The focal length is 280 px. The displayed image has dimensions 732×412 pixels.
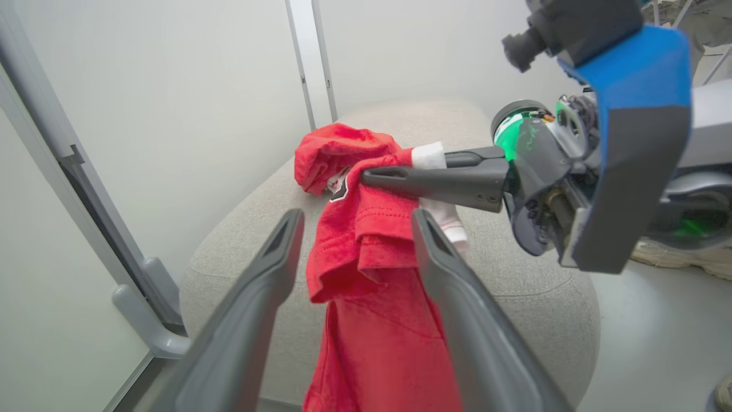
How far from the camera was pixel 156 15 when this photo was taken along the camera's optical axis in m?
0.612

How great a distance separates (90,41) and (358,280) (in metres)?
0.671

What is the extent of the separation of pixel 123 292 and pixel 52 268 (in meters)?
0.129

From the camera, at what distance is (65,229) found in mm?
438

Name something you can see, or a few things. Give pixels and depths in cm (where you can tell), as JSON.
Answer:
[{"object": "hanging cloth", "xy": [366, 240], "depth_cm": 14.7}, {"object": "pale shoe", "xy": [680, 260]}]

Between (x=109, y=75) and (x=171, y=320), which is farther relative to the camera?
(x=171, y=320)

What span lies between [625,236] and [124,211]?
725 millimetres

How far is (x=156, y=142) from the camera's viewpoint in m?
0.618

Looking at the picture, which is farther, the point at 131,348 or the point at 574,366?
the point at 131,348

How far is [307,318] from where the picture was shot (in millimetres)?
324

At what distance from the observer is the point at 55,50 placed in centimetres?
42.8

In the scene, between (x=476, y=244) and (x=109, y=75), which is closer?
(x=476, y=244)

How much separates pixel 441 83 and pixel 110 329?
1240 mm

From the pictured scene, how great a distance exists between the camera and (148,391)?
1.882 feet

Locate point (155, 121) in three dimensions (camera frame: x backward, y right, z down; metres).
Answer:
(-0.613, -0.464, -0.169)

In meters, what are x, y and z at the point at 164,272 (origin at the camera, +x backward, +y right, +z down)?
(-0.619, -0.447, 0.170)

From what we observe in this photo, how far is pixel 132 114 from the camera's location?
562mm

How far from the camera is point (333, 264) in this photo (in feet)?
0.528
